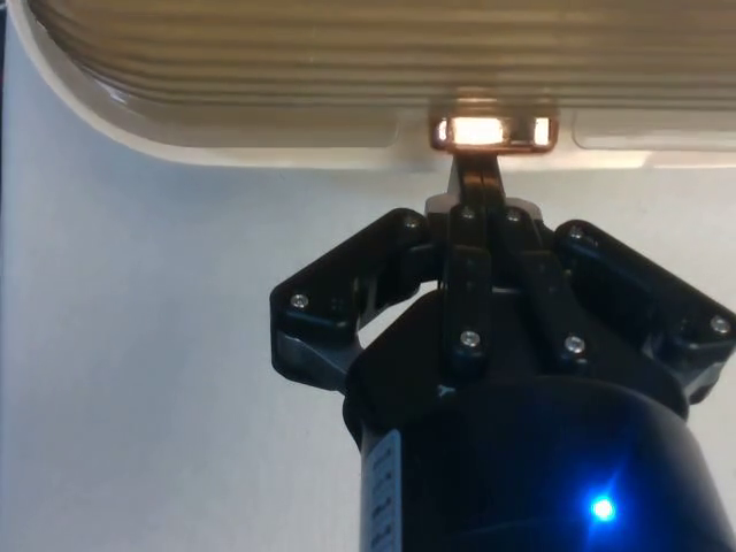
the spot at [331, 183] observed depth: 45.1 cm
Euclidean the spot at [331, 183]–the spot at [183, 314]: 13.8 cm
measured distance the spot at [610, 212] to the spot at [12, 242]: 39.3 cm
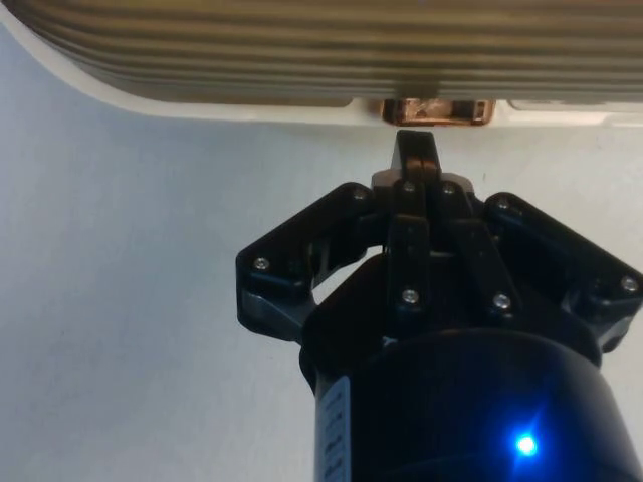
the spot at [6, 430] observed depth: 49.8 cm
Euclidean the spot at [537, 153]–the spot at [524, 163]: 1.0 cm
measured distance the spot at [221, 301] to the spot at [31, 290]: 13.8 cm
